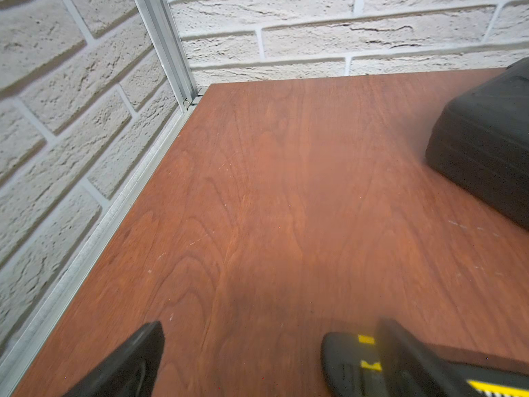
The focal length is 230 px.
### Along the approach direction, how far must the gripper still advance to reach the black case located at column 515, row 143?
9.6 centimetres

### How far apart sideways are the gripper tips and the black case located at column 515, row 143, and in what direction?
right: 17.0 centimetres

